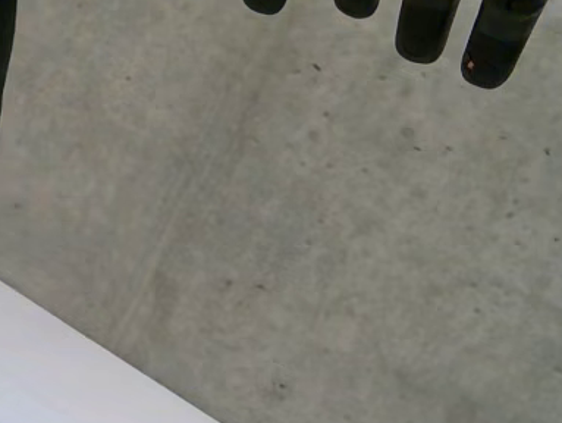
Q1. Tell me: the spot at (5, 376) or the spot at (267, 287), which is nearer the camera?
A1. The spot at (5, 376)

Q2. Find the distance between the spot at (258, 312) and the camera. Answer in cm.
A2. 68.6 cm

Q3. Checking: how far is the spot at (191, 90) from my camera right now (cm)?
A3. 70.8 cm

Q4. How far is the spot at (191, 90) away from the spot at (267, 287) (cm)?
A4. 25.7 cm

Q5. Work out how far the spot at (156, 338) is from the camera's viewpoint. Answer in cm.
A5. 71.1 cm

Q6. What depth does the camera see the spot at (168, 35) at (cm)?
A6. 71.6 cm

